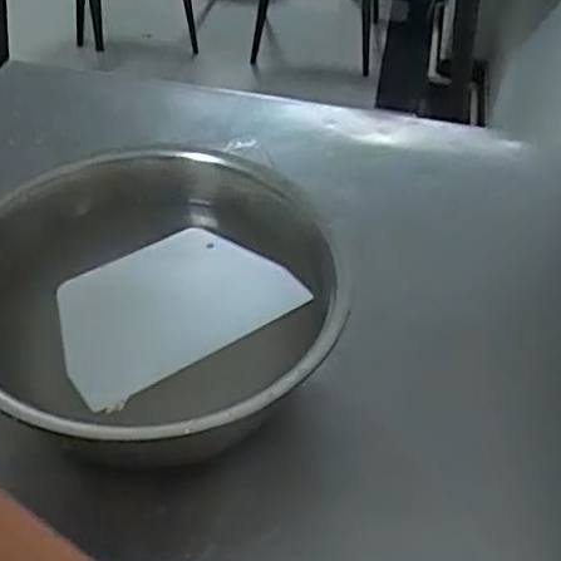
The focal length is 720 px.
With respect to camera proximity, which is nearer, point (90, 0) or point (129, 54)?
point (90, 0)

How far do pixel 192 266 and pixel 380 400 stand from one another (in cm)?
19.9

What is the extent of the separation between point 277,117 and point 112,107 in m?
0.196

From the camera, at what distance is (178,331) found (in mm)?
656

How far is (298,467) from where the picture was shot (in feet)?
1.820

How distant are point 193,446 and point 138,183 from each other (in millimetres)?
240

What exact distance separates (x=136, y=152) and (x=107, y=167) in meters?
0.031

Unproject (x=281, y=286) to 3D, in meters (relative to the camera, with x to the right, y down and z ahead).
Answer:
(0.001, 0.006, 0.620)

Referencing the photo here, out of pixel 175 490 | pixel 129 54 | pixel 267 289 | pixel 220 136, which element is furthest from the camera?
pixel 129 54

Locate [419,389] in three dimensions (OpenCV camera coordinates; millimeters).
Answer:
(125, 98, 638)

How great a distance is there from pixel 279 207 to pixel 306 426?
0.634 ft

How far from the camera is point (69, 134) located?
2.745 ft

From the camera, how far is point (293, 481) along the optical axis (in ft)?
1.801

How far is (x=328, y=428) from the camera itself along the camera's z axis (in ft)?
1.916

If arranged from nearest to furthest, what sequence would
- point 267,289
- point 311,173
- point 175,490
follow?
point 175,490 → point 267,289 → point 311,173

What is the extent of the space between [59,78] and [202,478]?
567mm

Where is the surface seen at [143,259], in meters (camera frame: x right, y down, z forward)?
(-0.115, -0.017, 0.615)

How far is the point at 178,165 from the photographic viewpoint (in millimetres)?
642

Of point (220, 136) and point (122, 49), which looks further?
point (122, 49)

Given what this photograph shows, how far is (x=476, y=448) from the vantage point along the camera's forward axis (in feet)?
1.993

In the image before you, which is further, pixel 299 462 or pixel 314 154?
pixel 314 154

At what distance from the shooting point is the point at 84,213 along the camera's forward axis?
62.7 centimetres

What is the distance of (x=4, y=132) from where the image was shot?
2.875ft
